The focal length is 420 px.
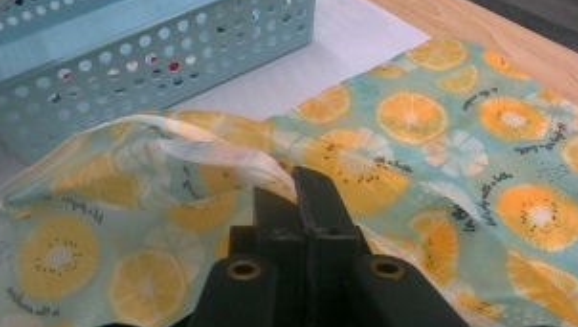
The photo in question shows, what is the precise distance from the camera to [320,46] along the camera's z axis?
1.269ft

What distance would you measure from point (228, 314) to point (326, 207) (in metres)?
0.04

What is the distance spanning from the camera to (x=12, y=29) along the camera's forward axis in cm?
40.4

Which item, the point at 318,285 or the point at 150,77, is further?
the point at 150,77

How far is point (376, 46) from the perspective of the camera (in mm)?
384

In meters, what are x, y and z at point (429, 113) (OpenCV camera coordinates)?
(0.104, -0.037, 0.322)

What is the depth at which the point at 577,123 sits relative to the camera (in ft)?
1.01

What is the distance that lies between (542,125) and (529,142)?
0.79 inches

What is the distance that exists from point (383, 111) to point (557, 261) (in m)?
0.15

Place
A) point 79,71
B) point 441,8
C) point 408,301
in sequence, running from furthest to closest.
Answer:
point 441,8, point 79,71, point 408,301

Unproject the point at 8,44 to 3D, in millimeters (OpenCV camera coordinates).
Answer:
(-289, -123, 407)

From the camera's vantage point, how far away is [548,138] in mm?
300

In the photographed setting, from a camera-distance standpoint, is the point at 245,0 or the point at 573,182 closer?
the point at 573,182

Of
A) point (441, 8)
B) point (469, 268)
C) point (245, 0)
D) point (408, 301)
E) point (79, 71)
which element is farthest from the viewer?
point (441, 8)

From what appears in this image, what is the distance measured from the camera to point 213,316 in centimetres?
5.9

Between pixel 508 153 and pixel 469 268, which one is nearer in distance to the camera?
pixel 469 268

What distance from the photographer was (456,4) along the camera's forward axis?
45.1 centimetres

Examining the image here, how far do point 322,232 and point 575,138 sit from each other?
287 millimetres

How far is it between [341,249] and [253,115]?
262 millimetres

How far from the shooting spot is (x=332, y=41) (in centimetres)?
39.2

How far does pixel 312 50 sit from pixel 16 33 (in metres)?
0.30

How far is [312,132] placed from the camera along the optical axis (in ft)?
1.03

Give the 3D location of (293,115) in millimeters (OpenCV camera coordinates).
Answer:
(3, -37, 325)
